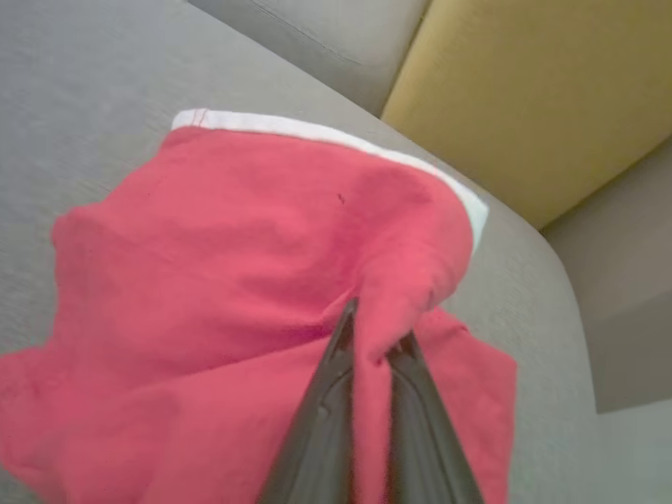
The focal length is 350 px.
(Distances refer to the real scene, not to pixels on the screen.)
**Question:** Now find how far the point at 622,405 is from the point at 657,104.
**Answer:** It comes to 16.9 inches.

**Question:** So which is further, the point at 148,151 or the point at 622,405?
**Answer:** The point at 622,405 is further.

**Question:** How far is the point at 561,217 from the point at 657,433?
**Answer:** It comes to 13.9 inches.

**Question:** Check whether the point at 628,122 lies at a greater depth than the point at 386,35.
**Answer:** no

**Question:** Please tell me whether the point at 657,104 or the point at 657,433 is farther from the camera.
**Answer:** The point at 657,433 is deeper.

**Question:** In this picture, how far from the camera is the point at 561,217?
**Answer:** Roughly 20.1 inches from the viewpoint.

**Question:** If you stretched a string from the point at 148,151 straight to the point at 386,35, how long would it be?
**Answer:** About 21.6 inches.

